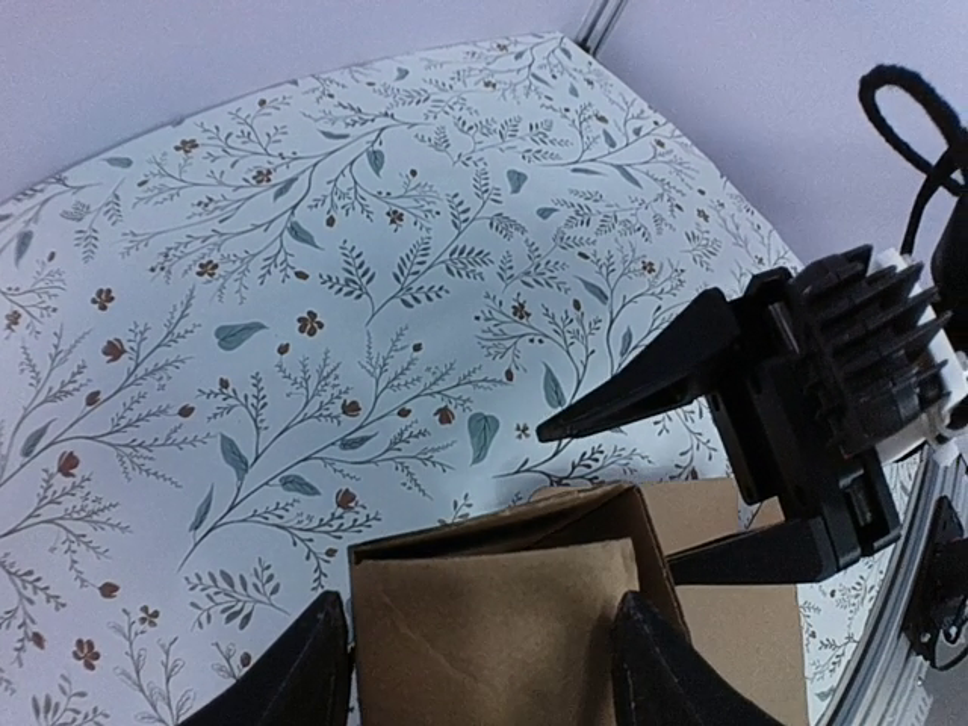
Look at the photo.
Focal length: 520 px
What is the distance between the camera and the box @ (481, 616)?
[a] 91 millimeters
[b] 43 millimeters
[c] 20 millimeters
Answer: a
